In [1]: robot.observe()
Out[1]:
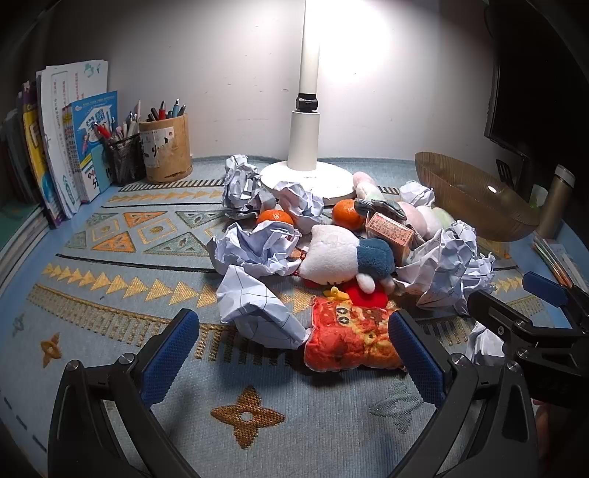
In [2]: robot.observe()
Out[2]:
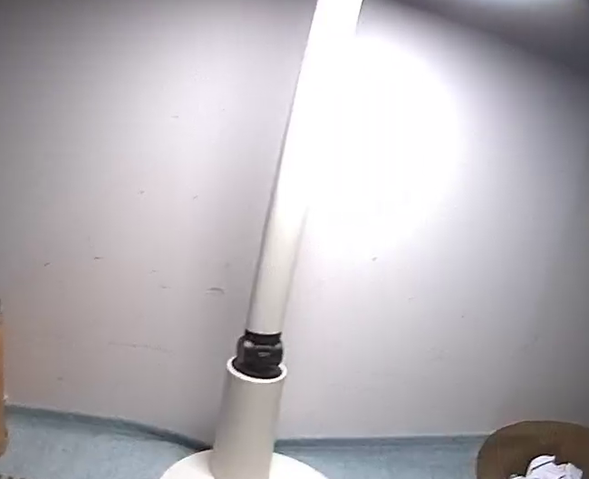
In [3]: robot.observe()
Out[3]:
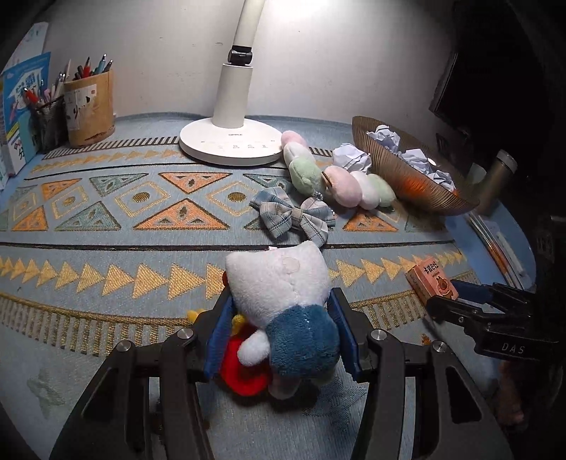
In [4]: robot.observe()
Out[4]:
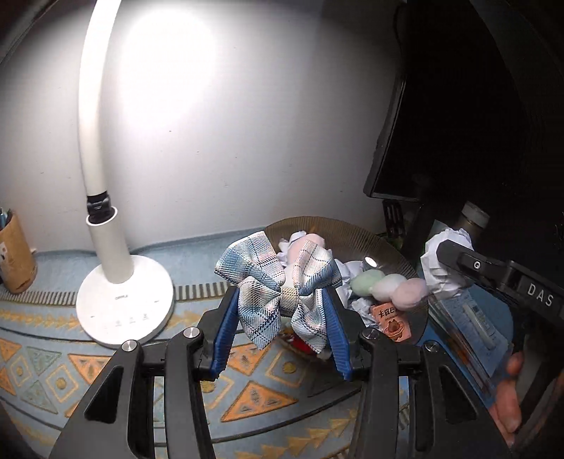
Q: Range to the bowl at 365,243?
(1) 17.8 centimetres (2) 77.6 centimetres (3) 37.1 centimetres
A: (3) 37.1 centimetres
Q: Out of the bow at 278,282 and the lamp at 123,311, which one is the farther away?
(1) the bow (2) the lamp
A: (2) the lamp
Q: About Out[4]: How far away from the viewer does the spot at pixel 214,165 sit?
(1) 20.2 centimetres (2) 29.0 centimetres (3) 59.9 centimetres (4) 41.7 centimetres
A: (2) 29.0 centimetres
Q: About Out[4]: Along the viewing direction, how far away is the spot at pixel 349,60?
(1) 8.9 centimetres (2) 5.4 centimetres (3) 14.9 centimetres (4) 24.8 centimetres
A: (4) 24.8 centimetres
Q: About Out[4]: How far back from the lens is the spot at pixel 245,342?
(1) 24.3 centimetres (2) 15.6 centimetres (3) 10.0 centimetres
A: (1) 24.3 centimetres
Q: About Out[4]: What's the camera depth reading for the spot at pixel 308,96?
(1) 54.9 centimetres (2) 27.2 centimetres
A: (2) 27.2 centimetres
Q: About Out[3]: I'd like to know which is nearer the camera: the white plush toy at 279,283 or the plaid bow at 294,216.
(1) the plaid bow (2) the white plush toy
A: (2) the white plush toy
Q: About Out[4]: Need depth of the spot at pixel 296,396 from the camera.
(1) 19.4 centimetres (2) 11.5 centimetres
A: (1) 19.4 centimetres
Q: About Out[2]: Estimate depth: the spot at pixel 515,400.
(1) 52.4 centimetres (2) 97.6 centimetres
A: (1) 52.4 centimetres
